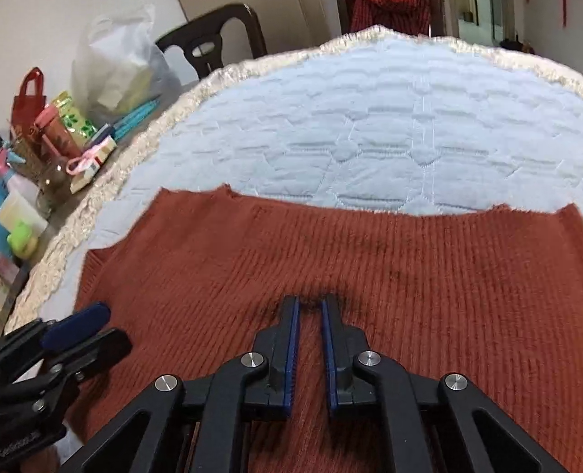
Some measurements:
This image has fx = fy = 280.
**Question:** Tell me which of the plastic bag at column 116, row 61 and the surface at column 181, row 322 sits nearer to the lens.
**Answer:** The surface at column 181, row 322 is nearer the lens.

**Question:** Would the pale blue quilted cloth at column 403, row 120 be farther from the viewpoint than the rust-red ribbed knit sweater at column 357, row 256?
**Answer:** yes

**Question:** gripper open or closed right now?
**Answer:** It's nearly closed, with just a narrow gap between the two fingers.

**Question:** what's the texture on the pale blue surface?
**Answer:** It has a quilted pattern of stitched, puffy blocks.

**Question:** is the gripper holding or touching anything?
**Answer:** Yes, its fingertips are on the rust-brown cloth and seem to be pinching a fold of it.

